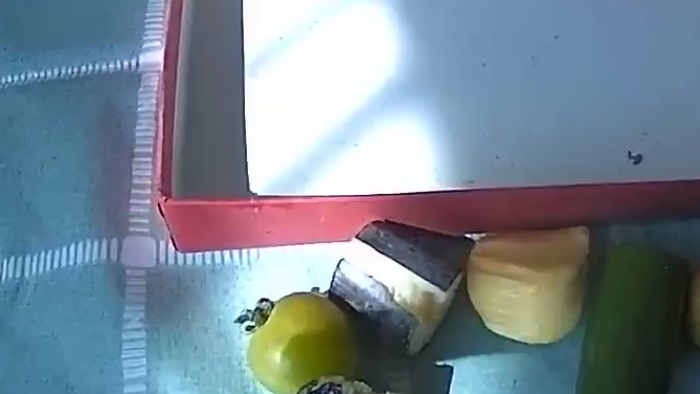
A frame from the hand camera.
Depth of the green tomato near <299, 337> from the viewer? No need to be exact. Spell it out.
Two hundred thirty-nine millimetres.
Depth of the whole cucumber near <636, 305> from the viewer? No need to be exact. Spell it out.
Two hundred thirty-three millimetres.
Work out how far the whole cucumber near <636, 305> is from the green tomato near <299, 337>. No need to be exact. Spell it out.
One hundred eleven millimetres.
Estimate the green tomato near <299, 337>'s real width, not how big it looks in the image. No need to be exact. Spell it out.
Thirty-four millimetres.
